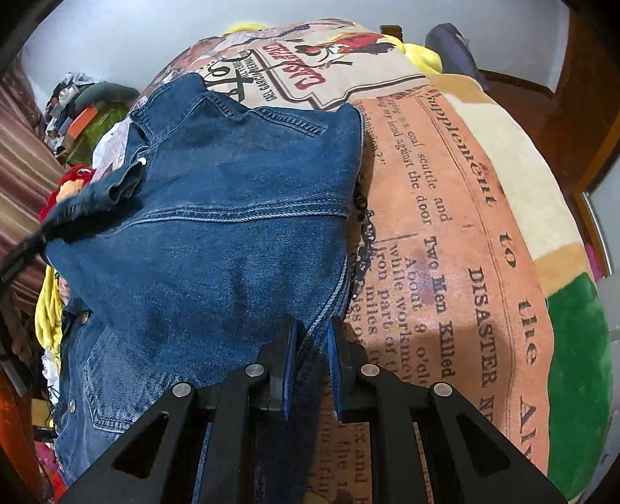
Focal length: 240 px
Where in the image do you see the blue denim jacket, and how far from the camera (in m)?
215,231, 0.14 m
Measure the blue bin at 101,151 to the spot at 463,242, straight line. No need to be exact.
not in this picture
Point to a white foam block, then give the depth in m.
no white foam block in view
